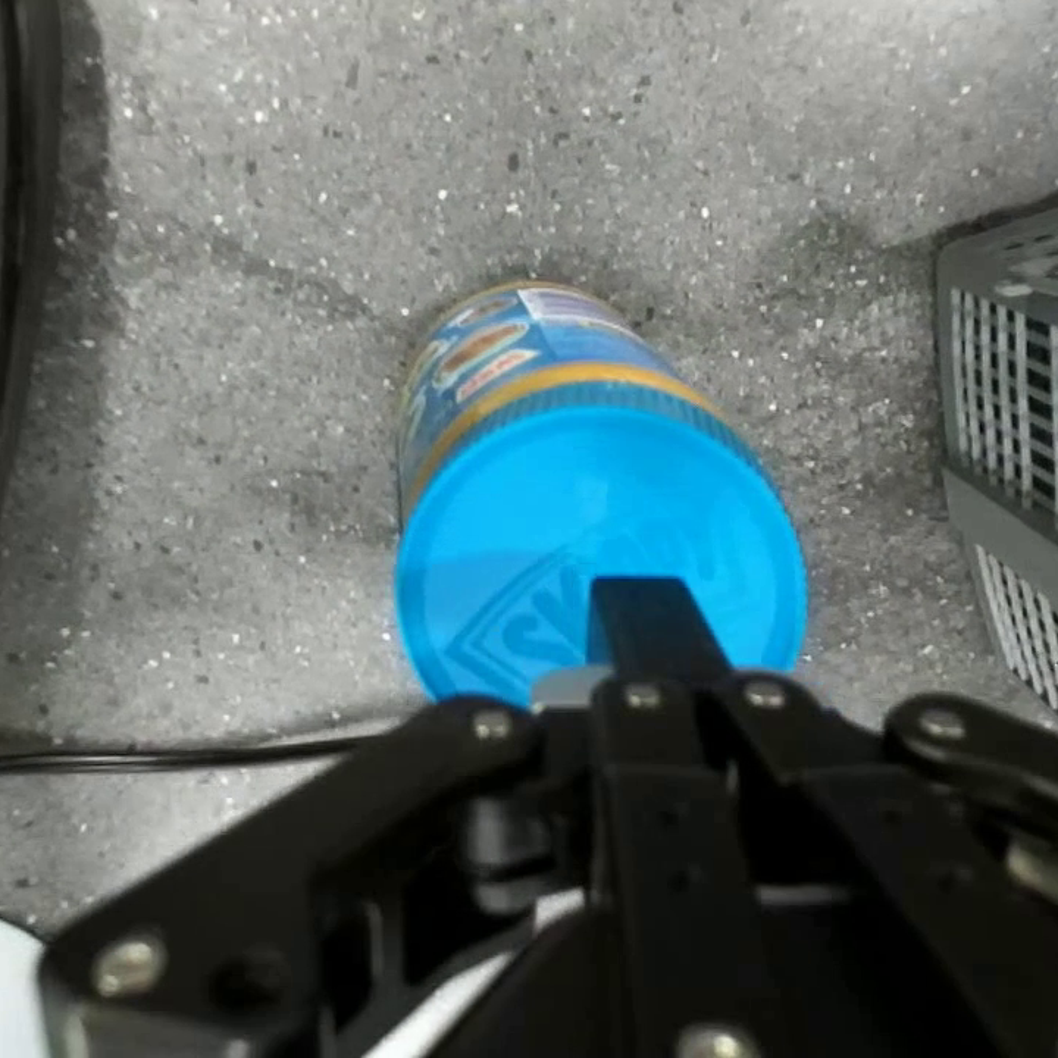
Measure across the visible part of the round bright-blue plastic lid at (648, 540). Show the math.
True span ≈ 6.8 cm
Endpoints: (396, 575), (789, 521)
Apparent span = √((789 - 396)² + (575 - 521)²) = 397 px
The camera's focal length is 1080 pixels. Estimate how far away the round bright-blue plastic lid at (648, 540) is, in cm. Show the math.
Depth = focal length · true span / apparent span = 1080 · 6.8 / 397 = 18.5 cm
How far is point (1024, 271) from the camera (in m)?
0.24
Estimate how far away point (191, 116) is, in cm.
27.5
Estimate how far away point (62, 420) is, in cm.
30.4
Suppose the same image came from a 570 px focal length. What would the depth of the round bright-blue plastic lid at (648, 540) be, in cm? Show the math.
Depth = focal length · true span / apparent span = 570 · 6.8 / 397 = 9.8 cm
